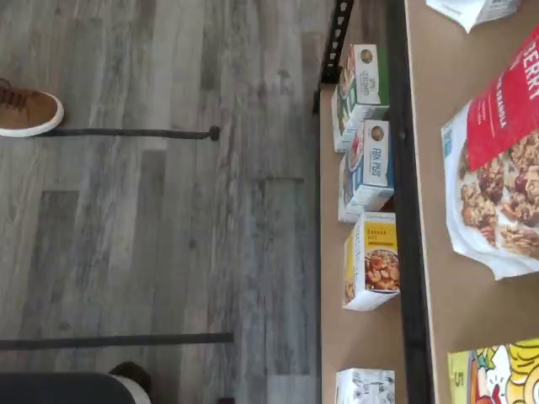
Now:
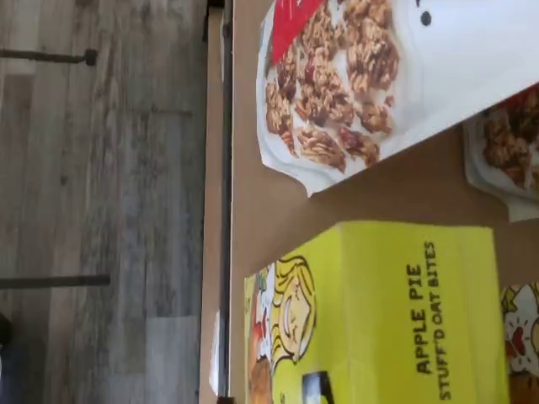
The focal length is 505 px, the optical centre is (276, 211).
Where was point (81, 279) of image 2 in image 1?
[208, 337]
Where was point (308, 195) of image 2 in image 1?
[496, 278]
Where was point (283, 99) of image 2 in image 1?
[486, 201]
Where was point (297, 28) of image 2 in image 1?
[504, 145]
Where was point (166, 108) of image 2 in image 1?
[281, 177]
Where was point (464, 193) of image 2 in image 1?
out of view
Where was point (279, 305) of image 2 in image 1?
[522, 384]
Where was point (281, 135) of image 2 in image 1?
[480, 229]
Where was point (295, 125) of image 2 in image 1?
[500, 223]
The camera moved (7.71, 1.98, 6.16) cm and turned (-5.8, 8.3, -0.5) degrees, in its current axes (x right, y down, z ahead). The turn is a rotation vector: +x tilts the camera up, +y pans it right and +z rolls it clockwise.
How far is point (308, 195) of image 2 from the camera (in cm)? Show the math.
Match in image 1: (496, 278)
Lens distortion: small
Without the rotation = (496, 278) rotated by (5.8, -8.3, 0.5) degrees = (412, 226)
Shift in x = 412 − 308 = 104 px
Pixels from centre = 412 − 276 = 136 px
Depth = (focal length × move right − pixels from centre × move ahead) / shift = (505 × 7.71 − 136 × 6.16) / 104 = (3893.55 − 837.76) / 104 = 3055.79 / 104 = 29.4 cm
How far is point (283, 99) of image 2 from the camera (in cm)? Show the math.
Match in image 1: (486, 201)
Lens distortion: small
Without the rotation = (486, 201) rotated by (5.8, -8.3, 0.5) degrees = (406, 153)
Shift in x = 406 − 283 = 123 px
Pixels from centre = 406 − 276 = 130 px
Depth = (focal length × move right − pixels from centre × move ahead) / shift = (505 × 7.71 − 130 × 6.16) / 123 = (3893.55 − 800.8) / 123 = 3092.75 / 123 = 25.1 cm
